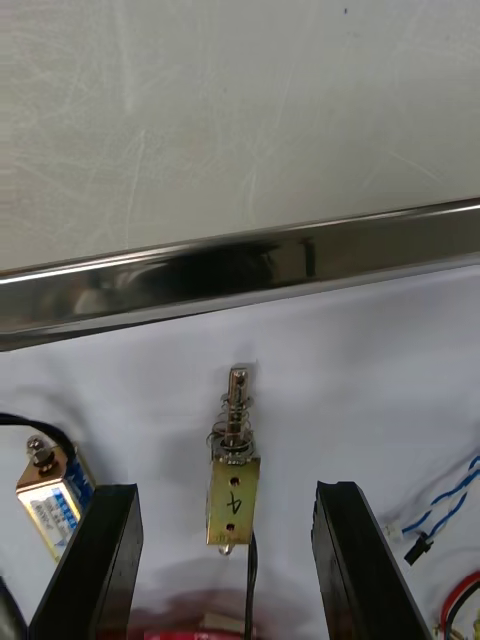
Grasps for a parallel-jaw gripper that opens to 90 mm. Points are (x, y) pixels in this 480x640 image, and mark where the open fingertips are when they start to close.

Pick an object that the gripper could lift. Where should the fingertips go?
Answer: [[172, 447], [291, 443]]

